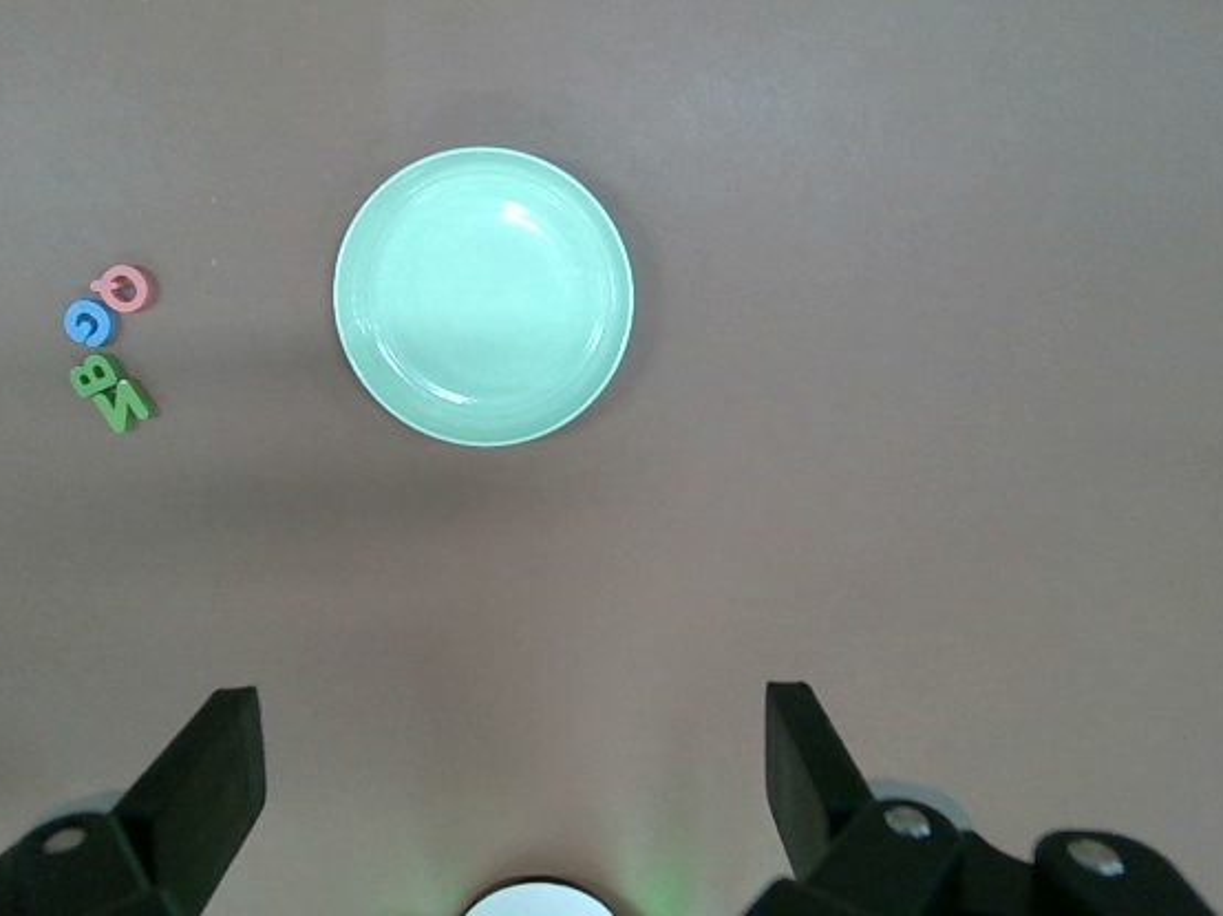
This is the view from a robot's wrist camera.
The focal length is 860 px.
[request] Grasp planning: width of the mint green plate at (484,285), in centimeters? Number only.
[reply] 19.8
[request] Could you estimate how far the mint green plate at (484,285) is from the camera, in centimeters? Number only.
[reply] 58.5
